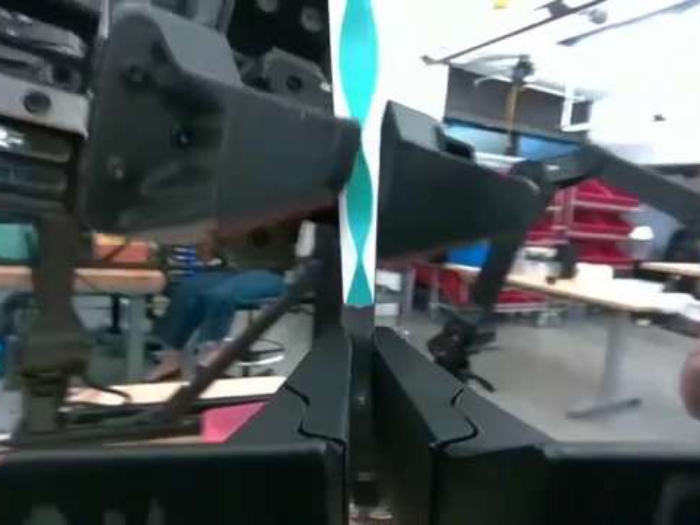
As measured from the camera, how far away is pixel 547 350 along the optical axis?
14.741ft

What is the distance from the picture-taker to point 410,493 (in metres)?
0.072

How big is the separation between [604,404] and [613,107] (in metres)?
3.265

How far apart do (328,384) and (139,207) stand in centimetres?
7.4

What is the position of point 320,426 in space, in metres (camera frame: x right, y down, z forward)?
(-0.004, 0.022, 0.062)

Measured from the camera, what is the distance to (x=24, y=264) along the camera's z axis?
171.2cm

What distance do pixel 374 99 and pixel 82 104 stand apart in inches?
3.10

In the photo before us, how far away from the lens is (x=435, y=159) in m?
0.133

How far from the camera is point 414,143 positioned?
138 mm

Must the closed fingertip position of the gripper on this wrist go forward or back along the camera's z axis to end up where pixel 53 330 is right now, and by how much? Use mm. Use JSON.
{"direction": "forward", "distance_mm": 406}

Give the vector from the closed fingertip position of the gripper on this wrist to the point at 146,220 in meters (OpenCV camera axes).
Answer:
(-0.054, -0.031, 0.006)

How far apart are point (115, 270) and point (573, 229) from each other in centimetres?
480.2

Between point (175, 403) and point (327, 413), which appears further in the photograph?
point (175, 403)

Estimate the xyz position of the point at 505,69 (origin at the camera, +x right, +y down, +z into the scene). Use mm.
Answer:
(1676, -2098, 5255)

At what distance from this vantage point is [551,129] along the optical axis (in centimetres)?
542.7

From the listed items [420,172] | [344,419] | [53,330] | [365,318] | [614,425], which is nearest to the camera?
[344,419]

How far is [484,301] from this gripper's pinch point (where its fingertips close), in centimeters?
68.6

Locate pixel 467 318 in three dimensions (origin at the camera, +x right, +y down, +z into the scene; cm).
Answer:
(18.5, 9.0, 76.5)

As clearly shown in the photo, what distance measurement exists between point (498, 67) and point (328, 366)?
5.811 metres

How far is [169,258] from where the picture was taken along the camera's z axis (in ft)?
7.084

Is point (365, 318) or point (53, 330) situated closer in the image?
point (365, 318)

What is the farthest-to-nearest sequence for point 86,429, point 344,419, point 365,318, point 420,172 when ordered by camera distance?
point 86,429, point 420,172, point 365,318, point 344,419

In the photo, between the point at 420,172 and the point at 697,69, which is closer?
the point at 420,172

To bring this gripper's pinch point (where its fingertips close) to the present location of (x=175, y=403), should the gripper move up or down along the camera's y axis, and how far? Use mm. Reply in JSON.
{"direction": "down", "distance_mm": 167}

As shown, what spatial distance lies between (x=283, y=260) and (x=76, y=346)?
48.3 cm

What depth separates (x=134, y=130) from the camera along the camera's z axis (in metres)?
0.114

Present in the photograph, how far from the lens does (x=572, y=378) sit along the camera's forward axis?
147.80 inches
